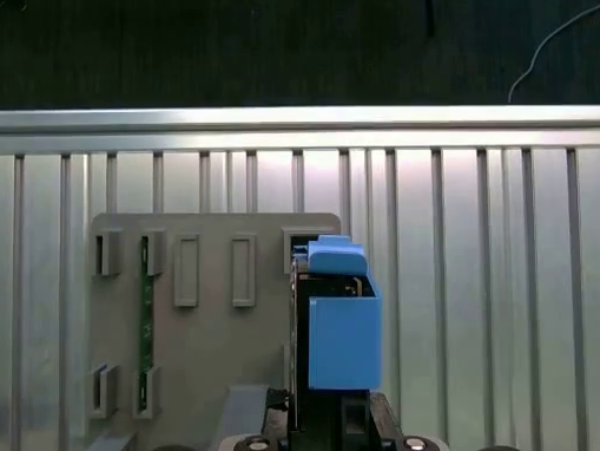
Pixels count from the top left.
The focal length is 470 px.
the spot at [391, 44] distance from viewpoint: 4.0 ft.
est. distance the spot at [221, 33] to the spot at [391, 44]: 1.5 ft.
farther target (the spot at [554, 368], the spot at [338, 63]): The spot at [338, 63].
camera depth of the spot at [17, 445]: 1.3 ft.
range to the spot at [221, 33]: 4.0 ft.
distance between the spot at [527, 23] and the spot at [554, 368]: 3.8 ft.
